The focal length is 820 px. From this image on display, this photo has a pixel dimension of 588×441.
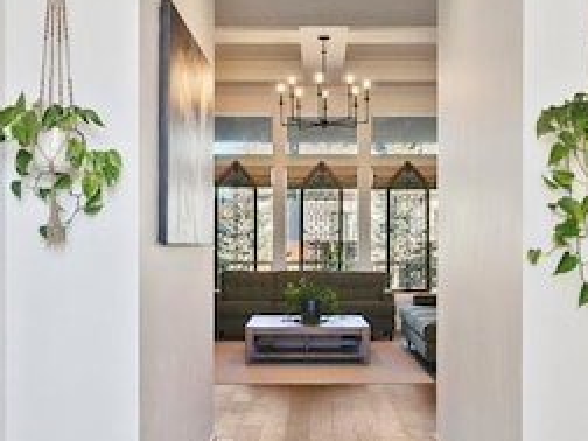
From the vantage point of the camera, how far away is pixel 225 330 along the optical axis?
10451 millimetres

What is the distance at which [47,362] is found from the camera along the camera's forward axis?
2726 mm

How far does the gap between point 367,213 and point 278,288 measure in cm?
190

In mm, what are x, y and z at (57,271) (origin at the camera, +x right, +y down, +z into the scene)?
(-779, 172, 2733)

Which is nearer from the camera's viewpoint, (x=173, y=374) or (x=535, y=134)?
(x=535, y=134)

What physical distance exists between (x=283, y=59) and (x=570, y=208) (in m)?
7.91

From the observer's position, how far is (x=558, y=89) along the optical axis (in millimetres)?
2709

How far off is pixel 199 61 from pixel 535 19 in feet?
5.56

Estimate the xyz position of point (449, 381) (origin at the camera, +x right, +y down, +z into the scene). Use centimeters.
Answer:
(83, 86, 431)

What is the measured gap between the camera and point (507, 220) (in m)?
2.93

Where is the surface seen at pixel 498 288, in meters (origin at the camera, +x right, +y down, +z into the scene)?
(0.78, 0.26, 3.09)

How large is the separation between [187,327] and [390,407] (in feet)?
9.06

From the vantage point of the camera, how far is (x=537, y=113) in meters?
2.72

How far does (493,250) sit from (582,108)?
780 millimetres

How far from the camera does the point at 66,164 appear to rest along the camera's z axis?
8.90 feet

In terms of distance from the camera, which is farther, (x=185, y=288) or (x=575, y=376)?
(x=185, y=288)

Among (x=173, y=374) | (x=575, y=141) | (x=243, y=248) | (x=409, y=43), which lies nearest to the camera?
(x=575, y=141)

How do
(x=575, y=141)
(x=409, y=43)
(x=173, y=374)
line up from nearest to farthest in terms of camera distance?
(x=575, y=141)
(x=173, y=374)
(x=409, y=43)

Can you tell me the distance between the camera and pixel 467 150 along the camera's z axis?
12.4 feet

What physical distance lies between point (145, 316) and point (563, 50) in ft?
5.46

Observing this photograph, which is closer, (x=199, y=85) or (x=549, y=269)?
(x=549, y=269)

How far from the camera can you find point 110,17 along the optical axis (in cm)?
278

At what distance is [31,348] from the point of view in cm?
273
